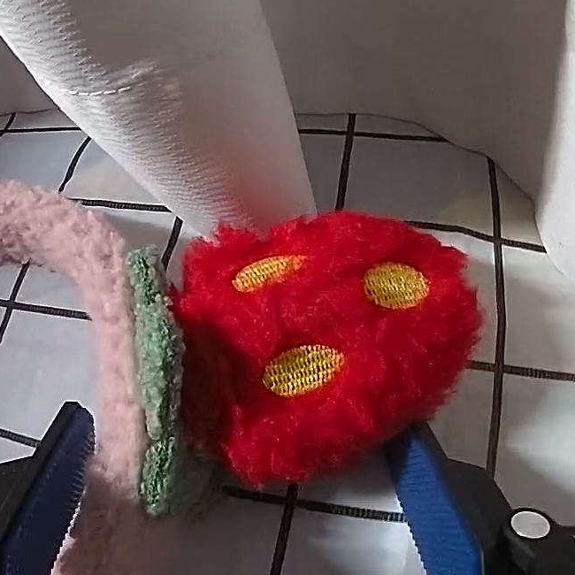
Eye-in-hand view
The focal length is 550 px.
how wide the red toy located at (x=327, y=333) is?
2.4 in

